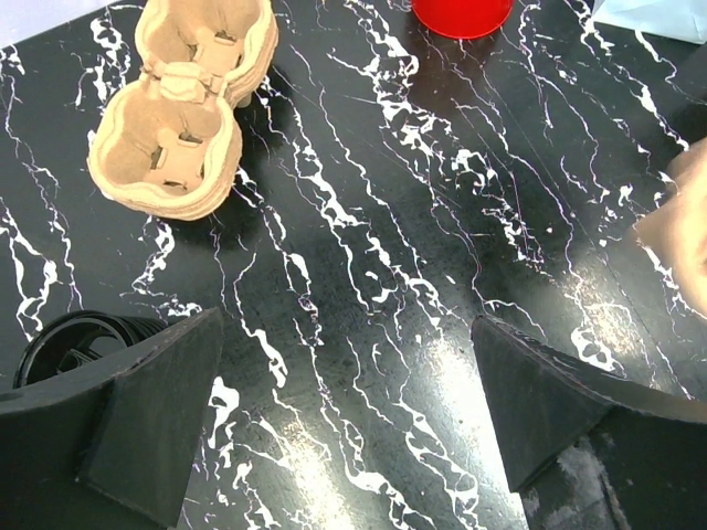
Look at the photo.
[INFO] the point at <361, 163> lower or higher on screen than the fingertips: higher
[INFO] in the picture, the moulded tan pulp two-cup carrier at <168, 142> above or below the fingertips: above
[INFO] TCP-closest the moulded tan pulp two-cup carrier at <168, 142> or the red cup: moulded tan pulp two-cup carrier
